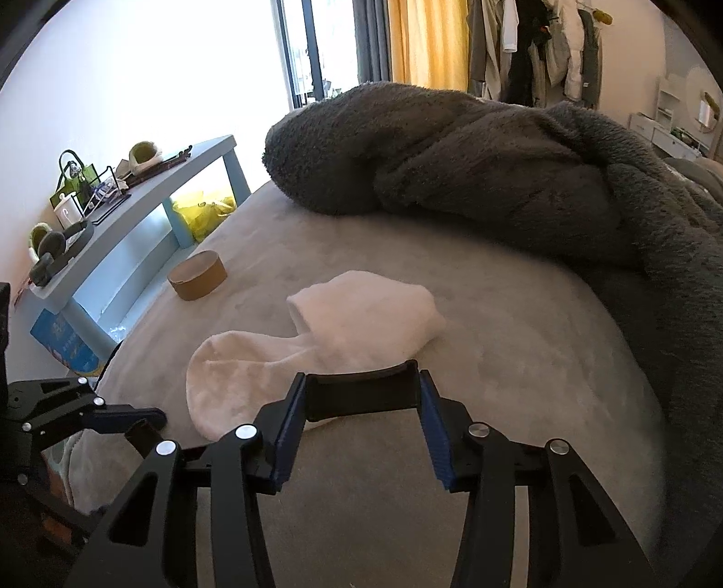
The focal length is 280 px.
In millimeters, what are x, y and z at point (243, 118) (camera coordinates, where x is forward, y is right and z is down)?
(1424, -747, -1126)

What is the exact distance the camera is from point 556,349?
0.171 metres

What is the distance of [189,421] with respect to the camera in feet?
0.452

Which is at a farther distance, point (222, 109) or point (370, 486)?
point (222, 109)

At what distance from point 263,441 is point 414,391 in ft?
0.218

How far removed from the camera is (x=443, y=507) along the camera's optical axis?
0.106m

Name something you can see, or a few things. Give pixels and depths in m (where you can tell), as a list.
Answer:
- ring (198, 274)
- sock (317, 343): 0.154 m

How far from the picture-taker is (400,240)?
0.865ft

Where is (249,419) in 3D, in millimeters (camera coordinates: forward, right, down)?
(134, -61, 68)

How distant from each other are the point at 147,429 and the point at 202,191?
4.157ft

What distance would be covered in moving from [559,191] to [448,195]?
0.105 metres

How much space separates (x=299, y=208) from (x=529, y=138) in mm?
259

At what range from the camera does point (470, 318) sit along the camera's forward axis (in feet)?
0.642

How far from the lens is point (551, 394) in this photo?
146 mm

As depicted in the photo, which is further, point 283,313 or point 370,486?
point 283,313

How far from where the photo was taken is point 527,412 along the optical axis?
139mm

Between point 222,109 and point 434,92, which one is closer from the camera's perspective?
point 434,92

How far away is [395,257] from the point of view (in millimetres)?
245
